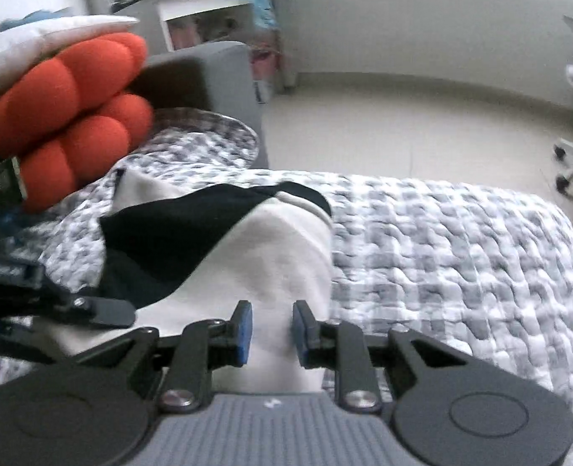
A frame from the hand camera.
Question: Checking: how far is the garment at (268, 264) from my camera right now? I need it in millimeters.
Answer: 198

Question: Please report the distance between the lens and pixel (337, 123). I need it in millimeters.
Answer: 1428

Question: Camera-to-pixel (337, 100) range? I need it in millimeters.
Answer: 1647

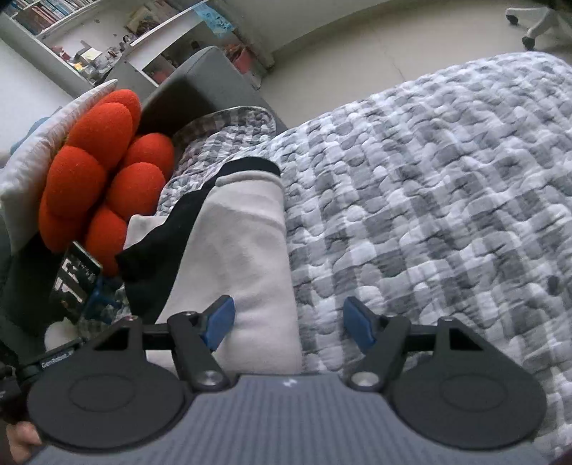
Question: Checking: how far is the soft white-and-black cotton garment at (247, 243) from my camera right now? I need it in millimeters.
Answer: 181

Question: Please report the distance between the lens and pixel (317, 123). I need it in millimeters.
Answer: 288

Question: Camera-to-pixel (227, 82) range? I need it in millimeters.
Answer: 519

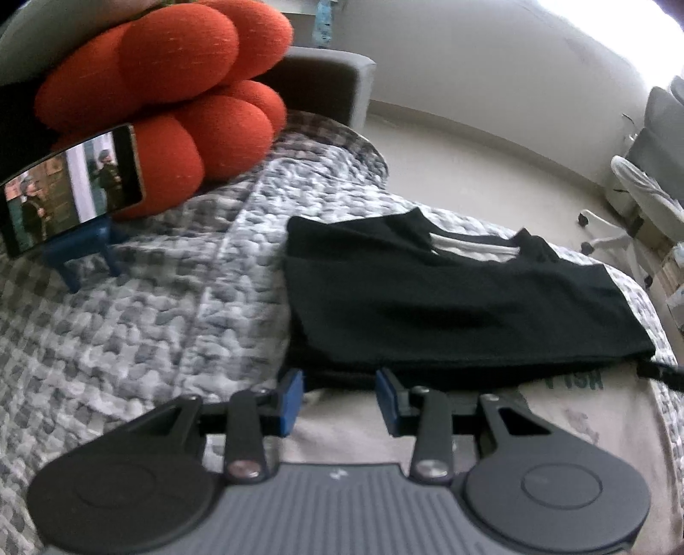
Question: Checking: how far is the black shirt at (449, 299) from my camera right now? I need it in millimeters.
Answer: 242

Question: Please report the distance between the lens and pixel (305, 254). I need it in millimeters.
Answer: 240

Question: Camera-to-pixel (540, 176) range? I need it in millimeters.
Answer: 1592

